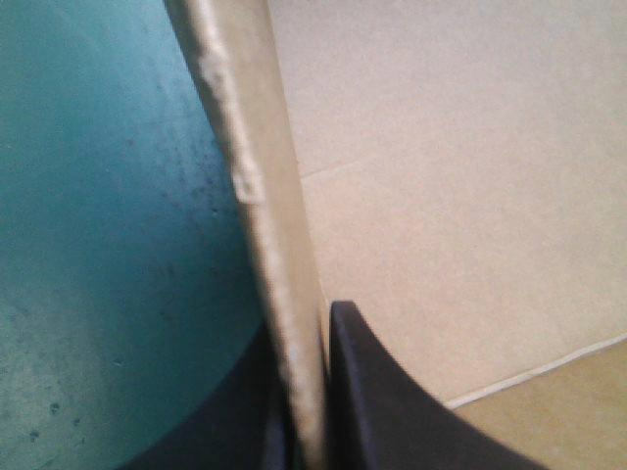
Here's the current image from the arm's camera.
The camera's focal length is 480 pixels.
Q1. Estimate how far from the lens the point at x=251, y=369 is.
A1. 86 mm

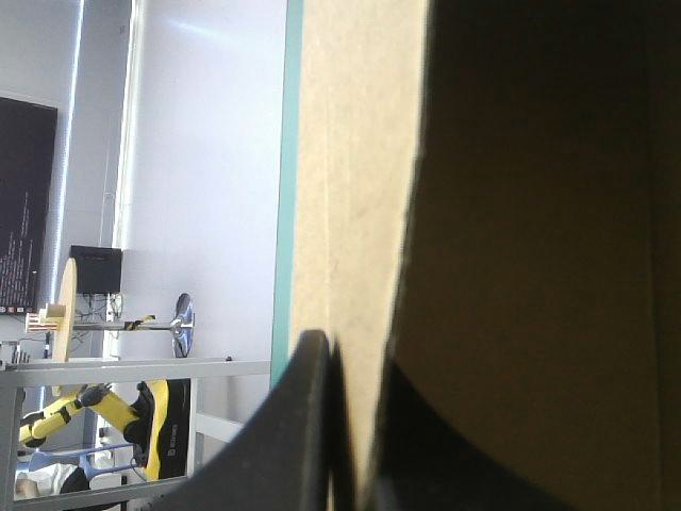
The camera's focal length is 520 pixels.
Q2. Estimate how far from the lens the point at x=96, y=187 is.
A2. 3642 mm

